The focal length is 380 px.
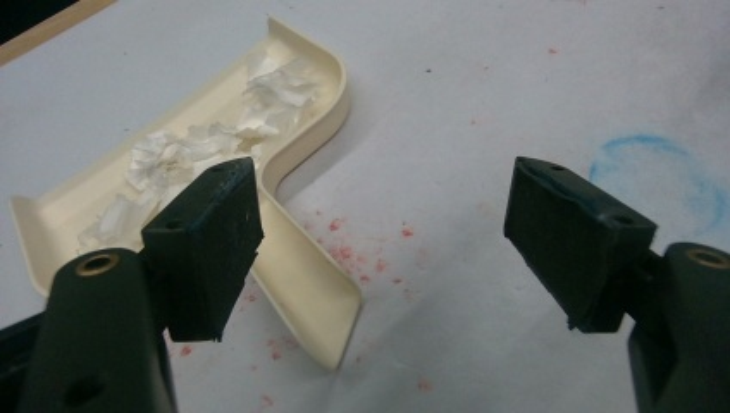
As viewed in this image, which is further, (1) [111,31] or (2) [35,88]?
(1) [111,31]

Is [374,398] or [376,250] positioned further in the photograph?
[376,250]

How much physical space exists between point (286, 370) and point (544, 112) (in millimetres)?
159

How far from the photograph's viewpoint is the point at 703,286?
6.4 centimetres

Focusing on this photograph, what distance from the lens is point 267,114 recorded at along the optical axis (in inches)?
7.39

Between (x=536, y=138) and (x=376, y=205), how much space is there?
7.9 centimetres

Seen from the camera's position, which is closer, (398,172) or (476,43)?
(398,172)

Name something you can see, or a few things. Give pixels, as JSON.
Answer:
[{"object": "faint blue ring", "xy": [660, 178]}]

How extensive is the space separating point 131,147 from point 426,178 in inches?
6.90

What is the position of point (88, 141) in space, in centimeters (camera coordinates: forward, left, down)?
(23.1, 17.2, -4.1)

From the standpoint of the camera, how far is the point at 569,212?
3.27 inches

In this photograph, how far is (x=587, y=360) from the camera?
0.123 meters

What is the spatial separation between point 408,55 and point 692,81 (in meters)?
0.134

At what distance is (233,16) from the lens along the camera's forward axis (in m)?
0.269

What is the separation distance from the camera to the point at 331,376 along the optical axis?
13.6 centimetres

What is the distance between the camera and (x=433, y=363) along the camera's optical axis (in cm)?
13.2

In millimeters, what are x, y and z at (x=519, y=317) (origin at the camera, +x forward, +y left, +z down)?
(134, -55, 40)

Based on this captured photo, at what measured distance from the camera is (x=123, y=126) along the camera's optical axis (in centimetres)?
23.1
